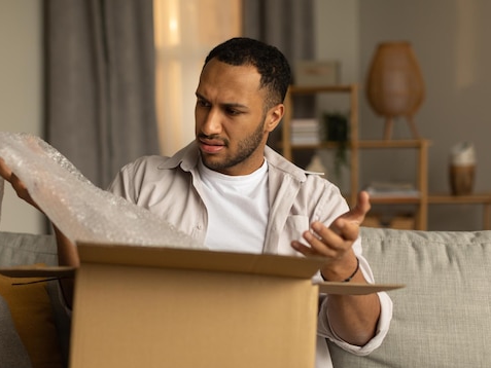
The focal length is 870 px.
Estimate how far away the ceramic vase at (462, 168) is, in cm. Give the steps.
Edges: (462, 142), (462, 195)
True size: about 27.3 cm
Size in pixels = 195 - 142 = 53 px
Distance = focal length * true size / size in pixels = 870 * 27.3 / 53 = 448.1 cm
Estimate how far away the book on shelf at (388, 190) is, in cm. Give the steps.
Edges: (365, 188), (418, 191)
True size: about 28.2 cm
Size in pixels = sqrt((418 - 365)^2 + (191 - 188)^2) = 53 px
Distance = focal length * true size / size in pixels = 870 * 28.2 / 53 = 462.9 cm
